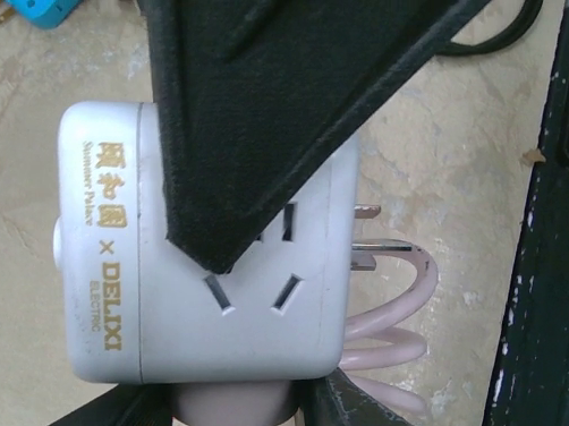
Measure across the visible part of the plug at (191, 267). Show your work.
Physical size: about 5.9 cm
Opposite edges: (56, 259), (348, 278)
Size in pixels = sqrt((348 - 56)^2 + (278 - 259)^2) = 293 px
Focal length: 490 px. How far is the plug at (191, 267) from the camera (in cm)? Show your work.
Distance from the camera = focal length * physical size / size in pixels = 490 * 5.9 / 293 = 9.9 cm
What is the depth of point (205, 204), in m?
0.083
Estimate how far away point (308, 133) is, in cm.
7.6
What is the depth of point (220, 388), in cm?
11.3
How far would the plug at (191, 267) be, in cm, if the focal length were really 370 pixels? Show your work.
Distance from the camera = focal length * physical size / size in pixels = 370 * 5.9 / 293 = 7.5 cm
